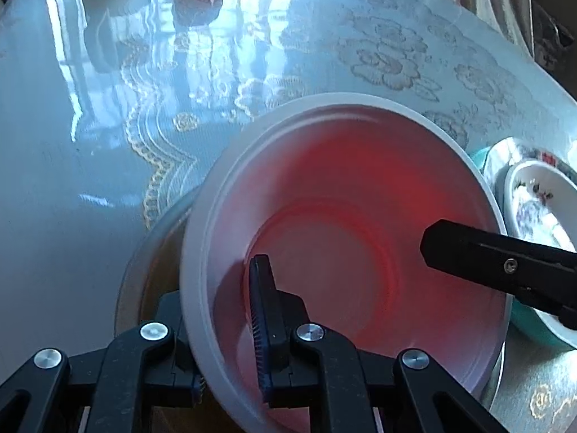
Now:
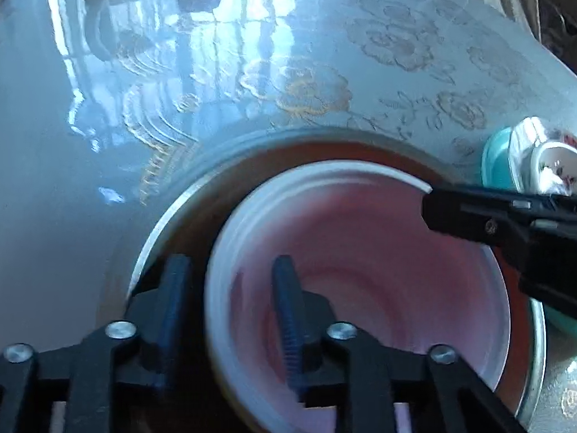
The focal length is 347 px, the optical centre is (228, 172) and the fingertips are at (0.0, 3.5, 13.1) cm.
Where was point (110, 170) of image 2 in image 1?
[113, 183]
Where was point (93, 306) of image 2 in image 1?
[110, 310]
